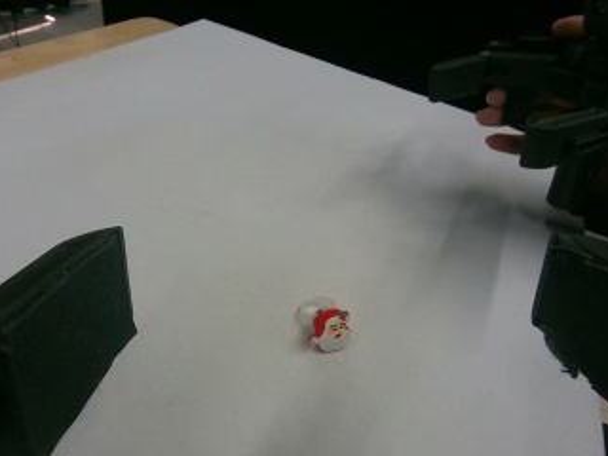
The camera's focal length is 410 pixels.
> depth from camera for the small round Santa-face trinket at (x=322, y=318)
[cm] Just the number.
20.6
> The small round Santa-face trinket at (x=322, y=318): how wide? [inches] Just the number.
0.9
